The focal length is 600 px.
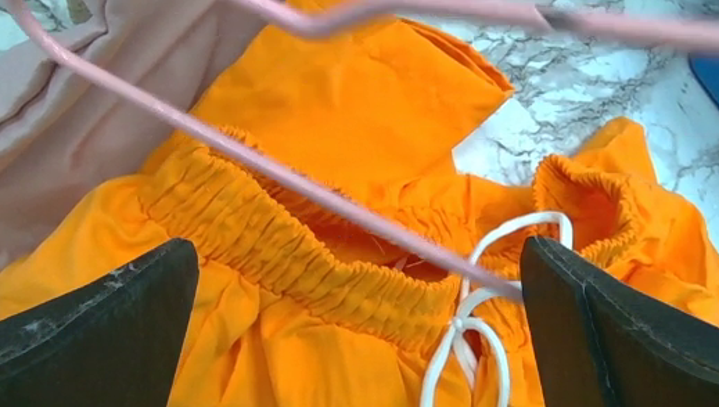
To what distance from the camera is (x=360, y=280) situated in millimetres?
244

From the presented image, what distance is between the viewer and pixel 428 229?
0.987 ft

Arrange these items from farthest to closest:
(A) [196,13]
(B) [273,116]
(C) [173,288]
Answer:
(B) [273,116] > (A) [196,13] > (C) [173,288]

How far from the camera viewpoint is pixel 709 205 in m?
0.44

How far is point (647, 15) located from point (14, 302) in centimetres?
48.5

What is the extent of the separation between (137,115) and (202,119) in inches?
1.07

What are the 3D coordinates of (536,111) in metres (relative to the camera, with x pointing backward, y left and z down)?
(-0.414, -0.125, -0.065)

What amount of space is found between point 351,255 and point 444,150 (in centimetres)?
9.7

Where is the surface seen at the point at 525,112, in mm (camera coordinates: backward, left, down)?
(-410, -116, -63)

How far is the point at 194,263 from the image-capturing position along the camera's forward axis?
150mm

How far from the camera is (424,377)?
0.854 ft

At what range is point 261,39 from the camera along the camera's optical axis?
26.5cm

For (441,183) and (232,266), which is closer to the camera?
(232,266)

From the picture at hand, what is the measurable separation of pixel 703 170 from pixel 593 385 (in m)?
0.42

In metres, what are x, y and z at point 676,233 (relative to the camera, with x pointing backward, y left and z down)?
(-0.340, -0.185, 0.017)

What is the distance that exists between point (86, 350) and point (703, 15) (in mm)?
569

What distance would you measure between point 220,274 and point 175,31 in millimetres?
110

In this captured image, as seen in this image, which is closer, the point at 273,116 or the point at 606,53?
the point at 273,116

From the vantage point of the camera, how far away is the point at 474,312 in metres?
0.27

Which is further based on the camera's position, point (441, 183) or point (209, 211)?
point (441, 183)

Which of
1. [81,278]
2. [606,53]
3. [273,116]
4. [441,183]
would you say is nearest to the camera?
[81,278]

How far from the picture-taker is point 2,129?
0.715 feet

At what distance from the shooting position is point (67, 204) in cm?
26.0
